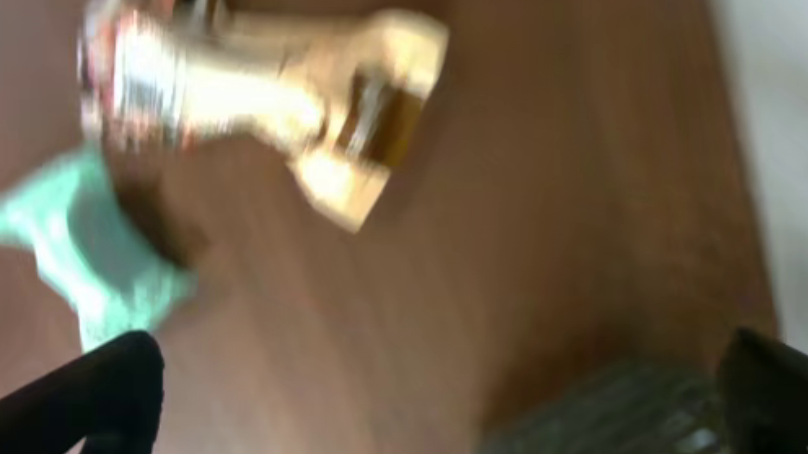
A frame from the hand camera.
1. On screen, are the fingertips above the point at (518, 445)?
Yes
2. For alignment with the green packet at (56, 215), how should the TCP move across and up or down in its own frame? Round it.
Left: 24 cm, then down: 8 cm
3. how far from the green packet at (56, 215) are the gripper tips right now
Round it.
Approx. 32 cm
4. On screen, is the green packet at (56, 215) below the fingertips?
No
